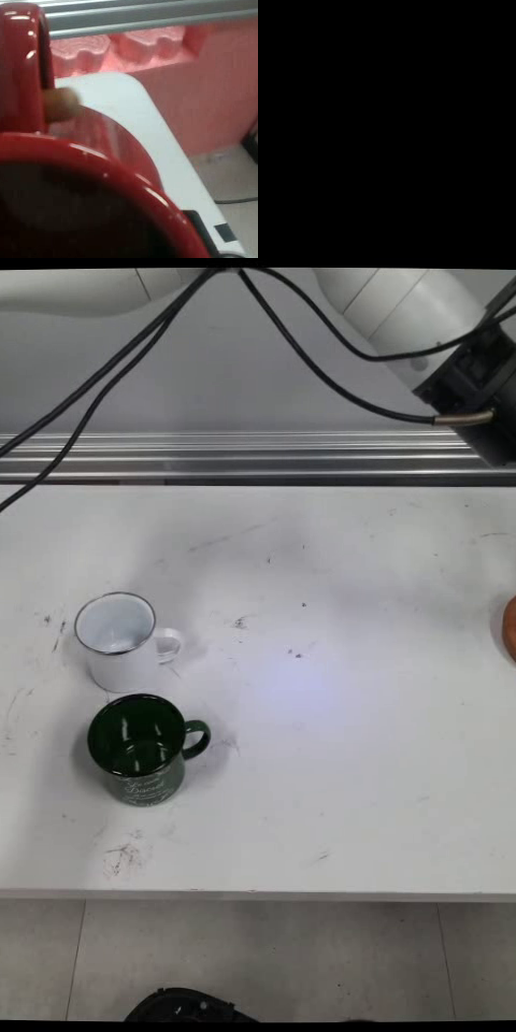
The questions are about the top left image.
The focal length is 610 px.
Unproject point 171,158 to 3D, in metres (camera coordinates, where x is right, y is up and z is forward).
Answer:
(0.038, -0.027, 0.561)

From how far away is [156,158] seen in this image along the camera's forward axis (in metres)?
0.558

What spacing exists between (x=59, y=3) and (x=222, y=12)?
0.879 feet

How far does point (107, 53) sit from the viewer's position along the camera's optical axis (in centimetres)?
99.9

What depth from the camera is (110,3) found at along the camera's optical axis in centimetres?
77.8

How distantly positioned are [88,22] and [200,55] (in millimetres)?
340

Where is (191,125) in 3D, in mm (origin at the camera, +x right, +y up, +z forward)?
(123, 7, 1238)

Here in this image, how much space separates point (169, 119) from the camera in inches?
46.59

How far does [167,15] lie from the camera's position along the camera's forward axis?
84.1cm

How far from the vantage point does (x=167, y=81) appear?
1086 millimetres

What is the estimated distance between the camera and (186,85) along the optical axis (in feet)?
3.694

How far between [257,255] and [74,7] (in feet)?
2.195

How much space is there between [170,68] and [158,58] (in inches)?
1.13

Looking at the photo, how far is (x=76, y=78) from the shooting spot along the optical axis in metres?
0.603

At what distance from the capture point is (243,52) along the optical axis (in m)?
1.131

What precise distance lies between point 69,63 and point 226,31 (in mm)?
283

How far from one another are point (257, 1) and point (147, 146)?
44.3cm

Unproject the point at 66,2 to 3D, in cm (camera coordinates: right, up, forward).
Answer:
(-7.6, 15.5, 74.9)
